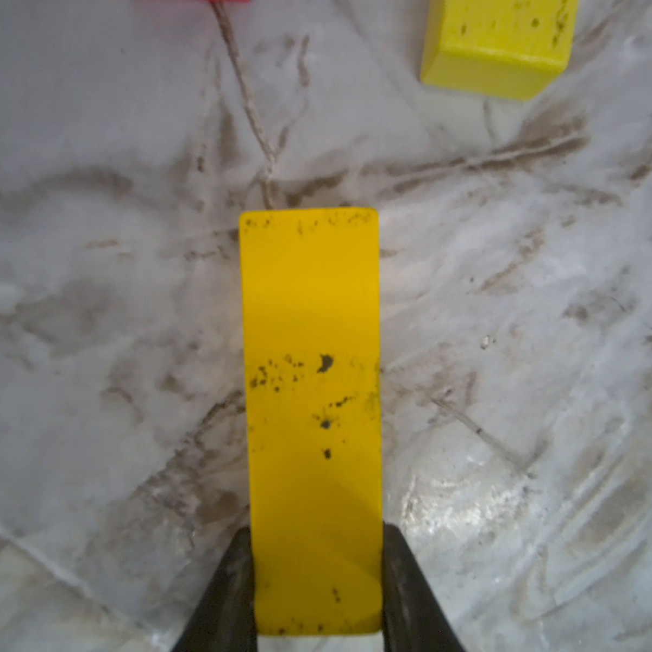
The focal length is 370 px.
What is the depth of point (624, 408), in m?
0.102
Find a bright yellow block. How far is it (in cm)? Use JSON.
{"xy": [309, 252], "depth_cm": 7.7}
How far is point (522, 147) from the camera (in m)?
0.094
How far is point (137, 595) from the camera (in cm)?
9.7
